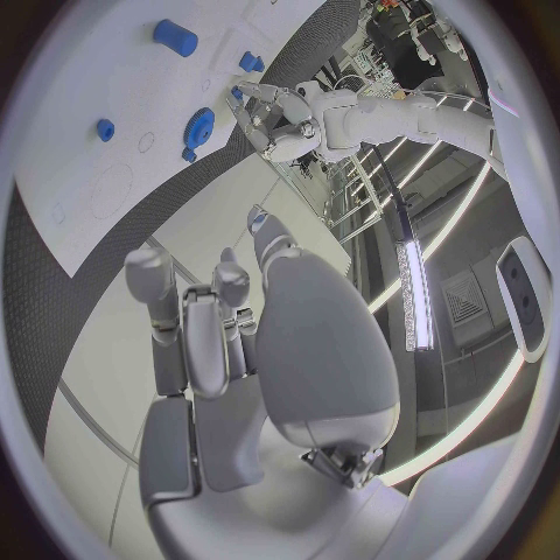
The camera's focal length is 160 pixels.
Q1. how far away is pixel 361,239 from the camera in this shot
[A] 11.05 m
[B] 1.26 m
[C] 5.36 m
[D] 2.60 m
A1. D

Q2. What's the distance to pixel 391,246 from the camera position?
[A] 4.86 m
[B] 3.19 m
[C] 7.41 m
[D] 2.09 m
A2. D

Q3. How far does the camera sit from pixel 181,200?
[A] 2.74 m
[B] 0.35 m
[C] 0.69 m
[D] 1.37 m
A3. B

Q4. Farther one, pixel 165,203 or pixel 161,154?
[A] pixel 161,154
[B] pixel 165,203
A4. B

Q5. Guess how far pixel 370,260 is from the lens.
[A] 3.39 m
[B] 2.33 m
A5. B

Q6. Could you work out the distance between pixel 165,203 and pixel 361,239?
[A] 5.81 m
[B] 11.29 m
[C] 2.99 m
[D] 21.93 m
A6. C

Q7. Give me the range from the camera to pixel 387,239.
[A] 2.18 m
[B] 4.24 m
A7. A

